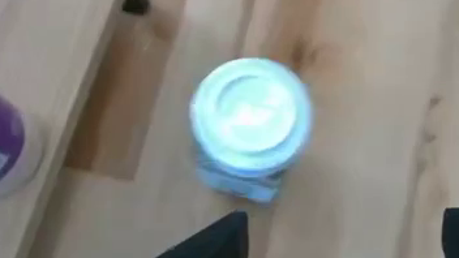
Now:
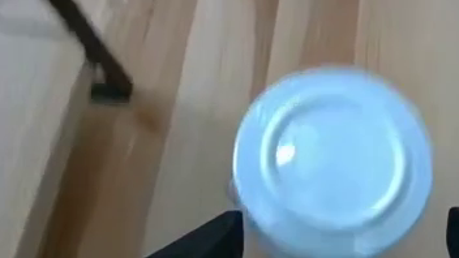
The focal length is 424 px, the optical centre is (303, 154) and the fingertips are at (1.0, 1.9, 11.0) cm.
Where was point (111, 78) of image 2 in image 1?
out of view
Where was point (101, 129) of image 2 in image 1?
[126, 34]
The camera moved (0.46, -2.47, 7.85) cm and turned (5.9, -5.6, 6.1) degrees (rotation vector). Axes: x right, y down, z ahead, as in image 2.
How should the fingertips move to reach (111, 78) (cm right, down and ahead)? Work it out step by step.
Match in image 1: out of view, so can't triangulate
Estimated depth ≈ 18.8 cm
Right of the camera = (x - centre x) · depth / focal length = (111 - 303) · 18.8 / 424 = -8.5 cm
Down from the camera = (y - centre y) · depth / focal length = (78 - 154) · 18.8 / 424 = -3.4 cm
Offset = (right, down, depth) - fingertips = (-8.5, -3.4, 18.8) - (1.0, 1.9, 11.0) = (-9.5, -5.3, 7.8) cm
Is that point where the fingertips would close? no
